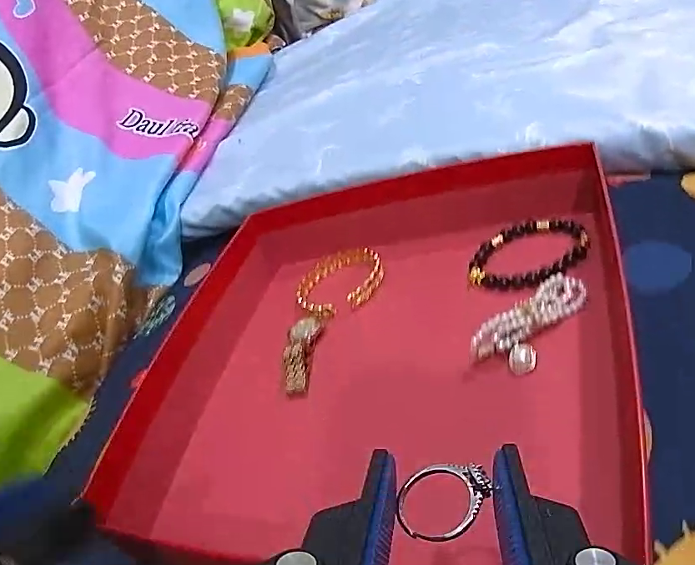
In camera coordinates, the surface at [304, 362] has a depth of 28.7 centimetres.
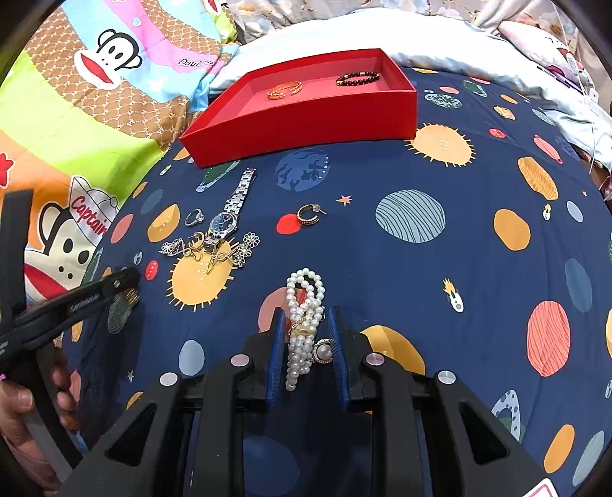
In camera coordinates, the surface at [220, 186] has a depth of 21.9 centimetres.
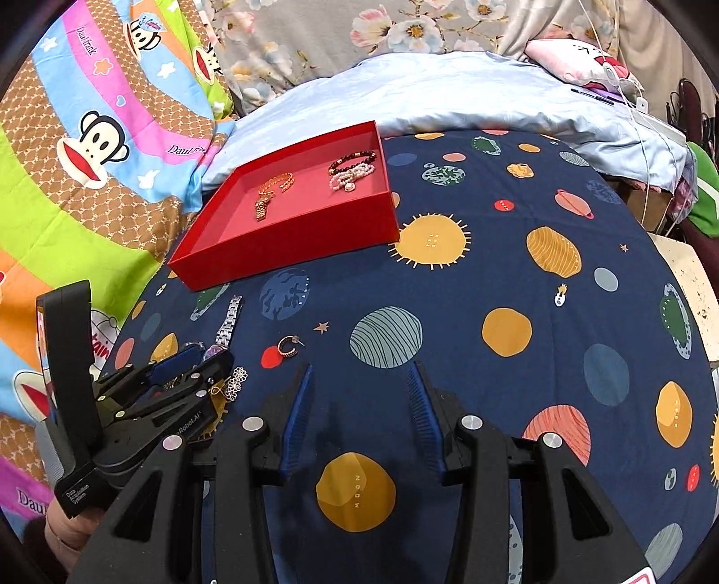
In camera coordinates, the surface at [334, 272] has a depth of 23.4 centimetres.
